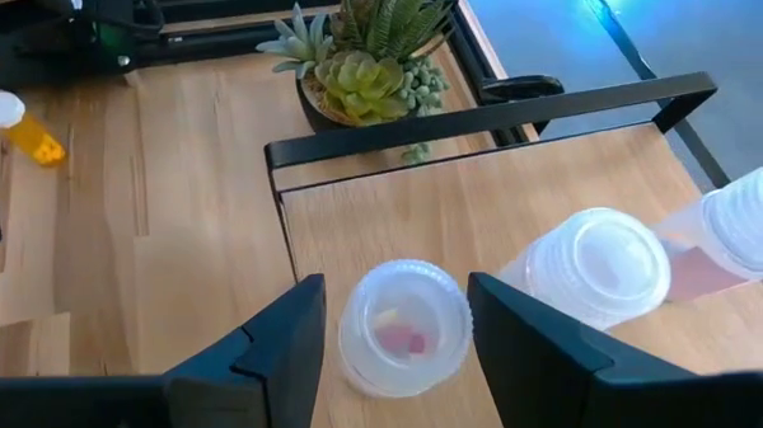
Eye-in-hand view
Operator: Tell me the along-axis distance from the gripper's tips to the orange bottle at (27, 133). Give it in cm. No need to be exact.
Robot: 21 centimetres.
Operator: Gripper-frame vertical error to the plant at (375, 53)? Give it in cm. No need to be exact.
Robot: Up by 6 centimetres.
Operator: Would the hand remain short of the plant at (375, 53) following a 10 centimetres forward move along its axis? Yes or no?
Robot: Yes.
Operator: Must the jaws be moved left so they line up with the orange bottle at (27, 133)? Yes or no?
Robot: Yes.
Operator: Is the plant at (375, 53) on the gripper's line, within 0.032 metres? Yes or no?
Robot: No.
